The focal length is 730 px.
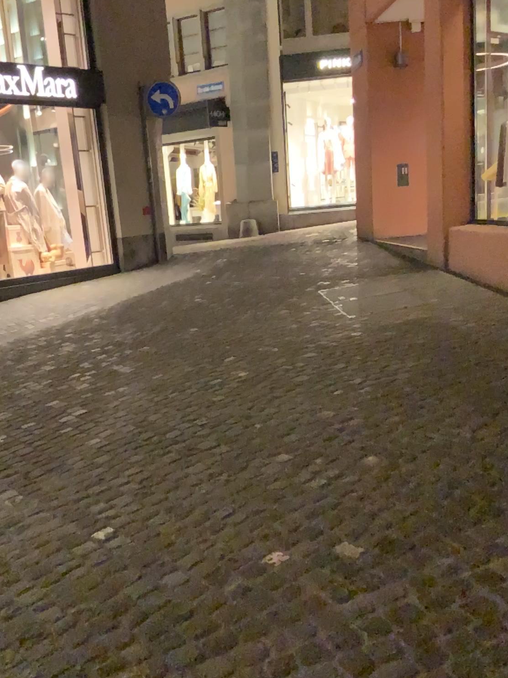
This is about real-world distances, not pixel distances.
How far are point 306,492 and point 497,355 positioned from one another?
1.98m

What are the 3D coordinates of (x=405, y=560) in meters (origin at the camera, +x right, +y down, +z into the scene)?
(0.51, 0.75, 2.45)

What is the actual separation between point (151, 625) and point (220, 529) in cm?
62

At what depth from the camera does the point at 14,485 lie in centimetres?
363

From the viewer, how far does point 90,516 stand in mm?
3164

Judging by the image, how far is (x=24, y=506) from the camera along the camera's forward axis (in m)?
3.37

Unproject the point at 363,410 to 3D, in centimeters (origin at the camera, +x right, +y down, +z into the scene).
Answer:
(59, 38, 390)

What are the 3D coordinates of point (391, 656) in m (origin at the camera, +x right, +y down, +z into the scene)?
(0.38, 0.88, 2.00)

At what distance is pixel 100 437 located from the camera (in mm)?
4149

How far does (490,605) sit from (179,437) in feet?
7.02

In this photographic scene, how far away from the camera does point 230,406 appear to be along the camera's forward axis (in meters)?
4.31

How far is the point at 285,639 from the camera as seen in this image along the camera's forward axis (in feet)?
7.05

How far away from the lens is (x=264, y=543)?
2.72 metres

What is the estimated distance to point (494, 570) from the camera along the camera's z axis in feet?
7.59

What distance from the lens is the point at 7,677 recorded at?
2151 millimetres
